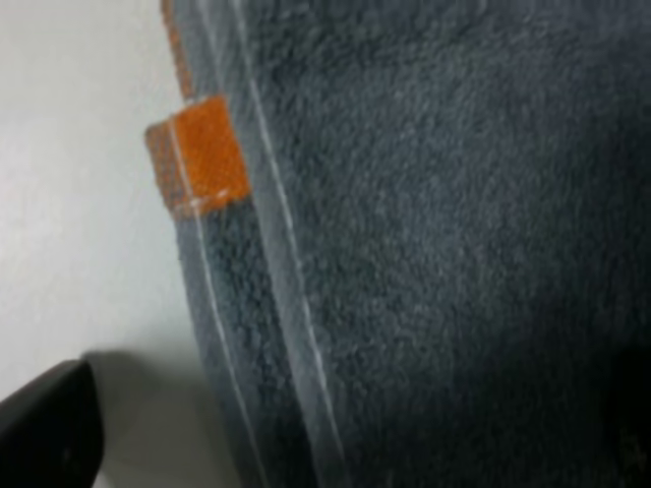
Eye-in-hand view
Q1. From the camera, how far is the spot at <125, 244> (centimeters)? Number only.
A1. 11

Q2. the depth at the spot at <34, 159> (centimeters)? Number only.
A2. 11

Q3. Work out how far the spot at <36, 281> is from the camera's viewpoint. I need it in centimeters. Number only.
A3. 11

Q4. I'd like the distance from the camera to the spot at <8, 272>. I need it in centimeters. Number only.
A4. 11

